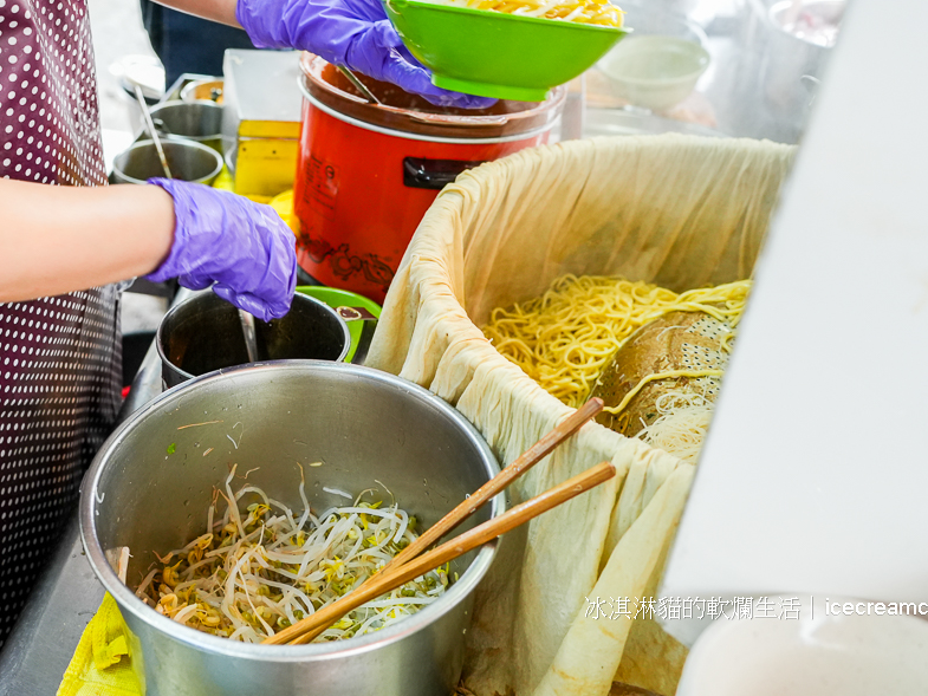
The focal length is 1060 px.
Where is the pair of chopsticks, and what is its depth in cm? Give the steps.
Position in the image: (466, 540)
Endpoints: (268, 643), (602, 408)
Size in the image = √((602 - 268)² + (643 - 408)²) = 408 px
True size ≈ 23.2 cm
Depth = focal length × true size / size in the image = 1060 × 23.2 / 408 = 60.3 cm
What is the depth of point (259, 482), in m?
0.780
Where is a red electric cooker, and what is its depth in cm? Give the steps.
Position in the image: (389, 169)
Endpoints: (298, 231), (562, 88)
Size in the image = √((562 - 298)² + (231 - 88)²) = 300 px
True size ≈ 25.7 cm
Depth = focal length × true size / size in the image = 1060 × 25.7 / 300 = 90.8 cm
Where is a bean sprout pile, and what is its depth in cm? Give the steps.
Position in the image: (286, 566)
Endpoints: (143, 578), (446, 566)
Size in the image = √((446 - 143)² + (578 - 566)²) = 303 px
True size ≈ 21.0 cm
Depth = focal length × true size / size in the image = 1060 × 21.0 / 303 = 73.5 cm
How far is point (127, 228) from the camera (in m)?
0.675
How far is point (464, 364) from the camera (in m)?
0.649
